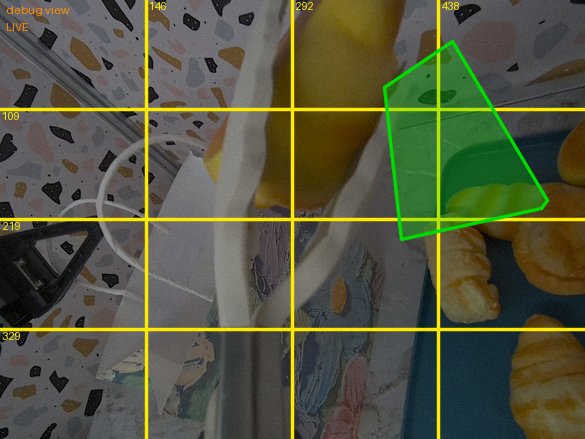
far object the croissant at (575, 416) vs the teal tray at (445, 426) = The teal tray
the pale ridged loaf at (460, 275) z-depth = 32 cm
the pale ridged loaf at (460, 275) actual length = 11 cm
